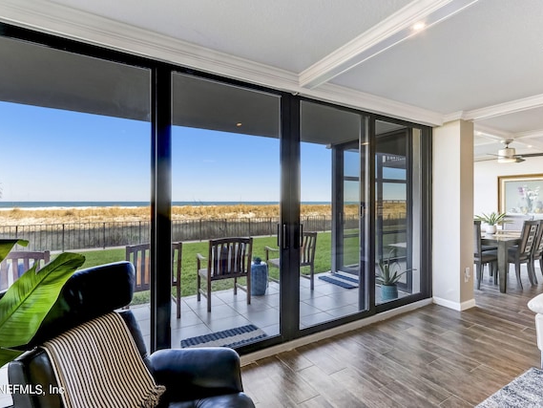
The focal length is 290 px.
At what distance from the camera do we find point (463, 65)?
2.56 meters

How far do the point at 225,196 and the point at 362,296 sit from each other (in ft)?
6.85

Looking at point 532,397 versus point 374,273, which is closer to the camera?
point 532,397

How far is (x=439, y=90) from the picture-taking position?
3.14 m

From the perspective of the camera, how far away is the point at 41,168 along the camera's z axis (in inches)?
78.1

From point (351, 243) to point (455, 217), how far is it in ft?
4.89

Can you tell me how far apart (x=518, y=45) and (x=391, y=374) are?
276cm

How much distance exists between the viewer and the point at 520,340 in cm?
303

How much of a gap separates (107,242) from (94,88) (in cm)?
120

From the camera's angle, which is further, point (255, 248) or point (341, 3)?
point (255, 248)

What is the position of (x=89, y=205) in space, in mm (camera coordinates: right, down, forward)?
(-1357, 15, 2123)

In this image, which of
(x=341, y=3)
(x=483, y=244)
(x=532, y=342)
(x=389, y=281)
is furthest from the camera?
(x=483, y=244)

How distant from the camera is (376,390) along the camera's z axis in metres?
2.22

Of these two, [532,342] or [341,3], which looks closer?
[341,3]

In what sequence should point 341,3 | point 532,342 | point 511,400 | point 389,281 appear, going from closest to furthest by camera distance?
point 341,3
point 511,400
point 532,342
point 389,281

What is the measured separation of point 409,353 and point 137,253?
2.61 m

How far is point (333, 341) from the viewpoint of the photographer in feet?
9.85

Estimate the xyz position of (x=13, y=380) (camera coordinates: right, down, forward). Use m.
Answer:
(-1.00, 0.69, 1.10)

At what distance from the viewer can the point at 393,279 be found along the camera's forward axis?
151 inches

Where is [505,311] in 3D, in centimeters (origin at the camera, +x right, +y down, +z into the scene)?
(301, 139, 382)

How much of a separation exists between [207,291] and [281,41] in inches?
94.2

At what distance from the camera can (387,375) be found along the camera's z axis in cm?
241

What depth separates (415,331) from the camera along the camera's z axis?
3240 mm
